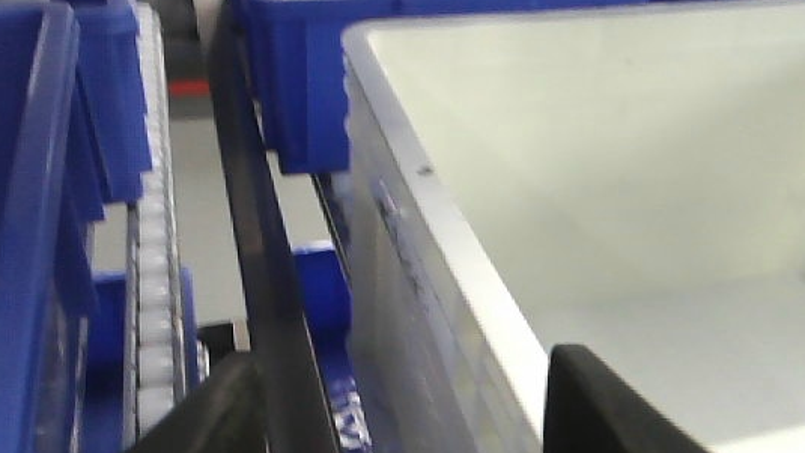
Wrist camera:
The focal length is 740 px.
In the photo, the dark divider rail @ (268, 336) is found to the left of the gripper.
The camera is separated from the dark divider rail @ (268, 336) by 479 mm.
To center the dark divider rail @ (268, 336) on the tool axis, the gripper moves 83 mm to the left and 179 mm down.
